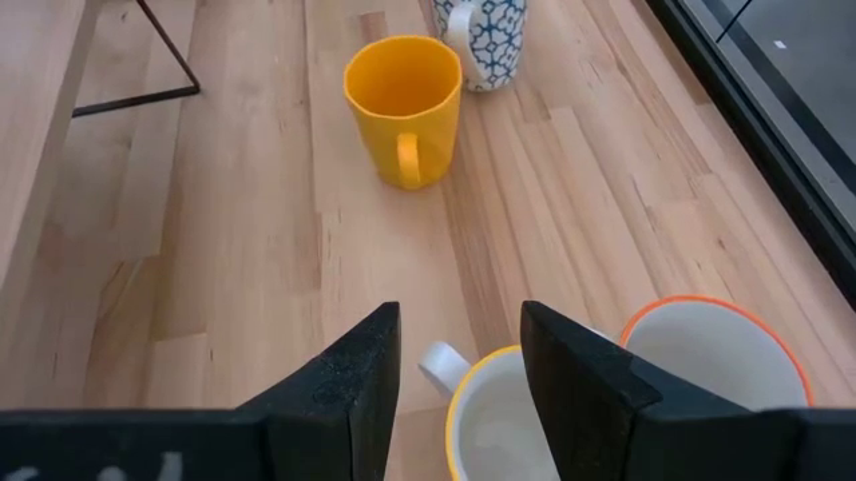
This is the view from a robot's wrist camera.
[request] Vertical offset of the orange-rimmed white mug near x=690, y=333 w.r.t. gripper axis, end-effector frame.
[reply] 7 cm down
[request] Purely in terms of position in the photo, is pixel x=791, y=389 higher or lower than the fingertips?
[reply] lower
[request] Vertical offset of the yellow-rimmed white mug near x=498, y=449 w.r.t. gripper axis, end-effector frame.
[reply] 15 cm down
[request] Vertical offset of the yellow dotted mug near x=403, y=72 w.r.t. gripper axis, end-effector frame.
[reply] 6 cm up
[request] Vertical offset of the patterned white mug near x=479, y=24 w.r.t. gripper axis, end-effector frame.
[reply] 10 cm up
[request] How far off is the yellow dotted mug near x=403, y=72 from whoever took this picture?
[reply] 36 cm
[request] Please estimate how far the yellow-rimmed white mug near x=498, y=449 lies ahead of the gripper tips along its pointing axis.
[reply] 10 cm
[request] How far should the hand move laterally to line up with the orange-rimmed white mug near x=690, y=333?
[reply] 13 cm to the right
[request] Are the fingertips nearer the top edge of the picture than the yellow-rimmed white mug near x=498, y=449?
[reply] yes
